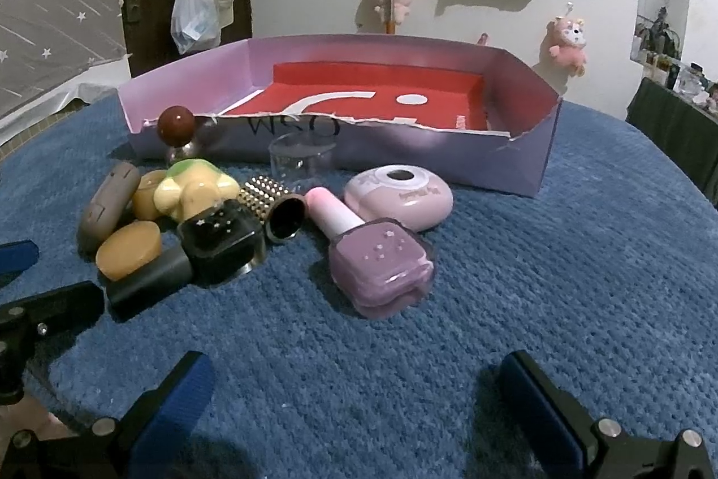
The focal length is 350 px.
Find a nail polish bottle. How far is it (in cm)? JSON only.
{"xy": [381, 263], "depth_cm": 12.9}
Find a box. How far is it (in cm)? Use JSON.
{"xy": [466, 113], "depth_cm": 30.5}
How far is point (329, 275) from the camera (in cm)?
15.0
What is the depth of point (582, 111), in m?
0.392
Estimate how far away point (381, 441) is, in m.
0.095
